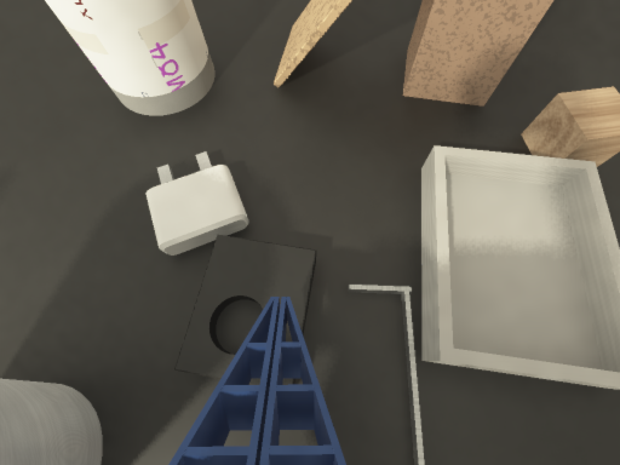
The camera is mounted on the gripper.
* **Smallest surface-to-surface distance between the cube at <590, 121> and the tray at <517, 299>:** 0.4 cm
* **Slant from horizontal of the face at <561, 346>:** 0°
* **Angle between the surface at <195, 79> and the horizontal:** 89°
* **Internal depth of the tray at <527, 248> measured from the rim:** 1.6 cm
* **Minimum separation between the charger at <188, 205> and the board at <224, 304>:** 0.4 cm
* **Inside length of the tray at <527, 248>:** 9.4 cm
